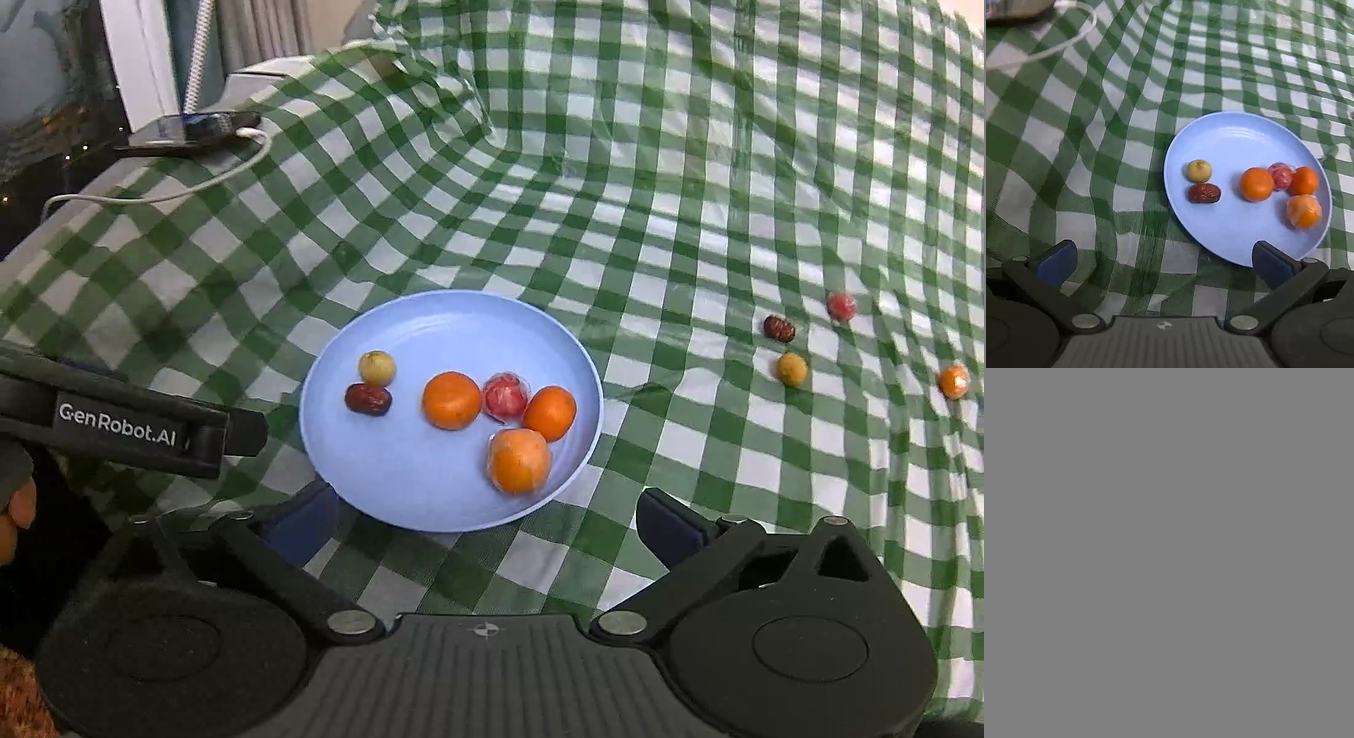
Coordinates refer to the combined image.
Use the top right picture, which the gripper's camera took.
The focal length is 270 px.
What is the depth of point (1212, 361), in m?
0.046
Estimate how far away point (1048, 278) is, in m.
0.099
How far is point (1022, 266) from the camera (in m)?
0.084
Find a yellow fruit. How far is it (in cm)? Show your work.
Position in the image: (1199, 170)
Edges: (1185, 171), (1212, 171)
Size in the image = 1212 - 1185 = 27 px
Actual size: about 2.8 cm
Depth = focal length * actual size / size in the image = 270 * 2.8 / 27 = 28.0 cm
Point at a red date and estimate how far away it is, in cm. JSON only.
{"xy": [1204, 193], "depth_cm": 27.1}
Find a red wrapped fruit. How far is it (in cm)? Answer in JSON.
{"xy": [1281, 176], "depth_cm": 28.1}
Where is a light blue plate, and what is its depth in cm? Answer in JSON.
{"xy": [1233, 127], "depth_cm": 33.3}
